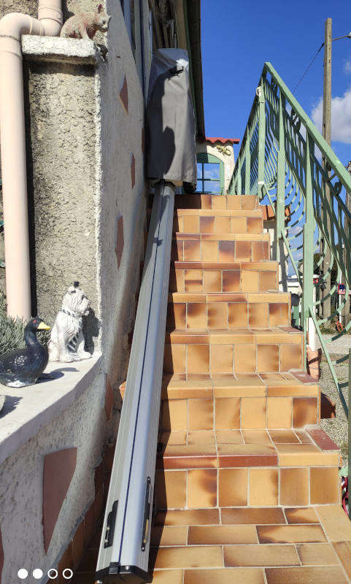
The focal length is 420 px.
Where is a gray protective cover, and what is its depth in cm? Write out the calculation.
Position in the image: (171, 119)
Edges: (168, 49), (174, 182)
Apparent size = sqrt((174 - 168)^2 + (182 - 49)^2) = 133 px
True size: about 108.7 cm
Depth = focal length * true size / apparent size = 420 * 108.7 / 133 = 343.3 cm
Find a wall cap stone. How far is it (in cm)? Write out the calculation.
Position in the image: (60, 50)
Edges: (22, 45), (100, 55)
Apparent size = sqrt((100 - 22)^2 + (55 - 45)^2) = 79 px
True size: about 32.2 cm
Depth = focal length * true size / apparent size = 420 * 32.2 / 79 = 171.2 cm
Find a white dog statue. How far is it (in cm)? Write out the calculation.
Position in the image: (69, 328)
Edges: (63, 362), (78, 282)
Apparent size = sqrt((78 - 63)^2 + (362 - 282)^2) = 81 px
True size: about 34.1 cm
Depth = focal length * true size / apparent size = 420 * 34.1 / 81 = 176.8 cm
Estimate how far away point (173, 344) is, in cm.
239.9
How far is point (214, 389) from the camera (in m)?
2.093
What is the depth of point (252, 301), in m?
2.676
